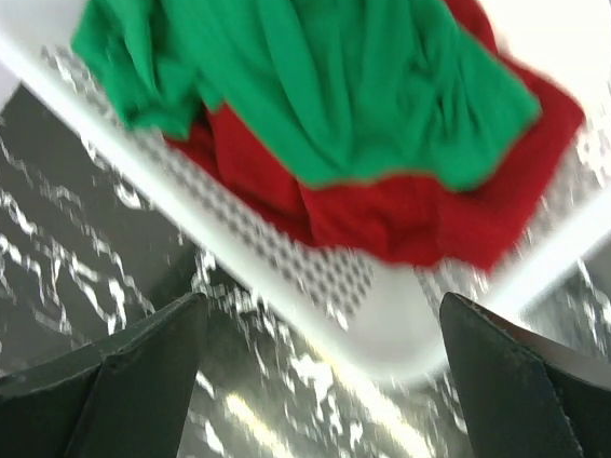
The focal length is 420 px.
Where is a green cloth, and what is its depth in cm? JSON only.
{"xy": [360, 81], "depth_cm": 20.8}
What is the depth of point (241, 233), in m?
0.243
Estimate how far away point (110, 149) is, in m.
0.234
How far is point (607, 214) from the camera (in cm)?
19.5
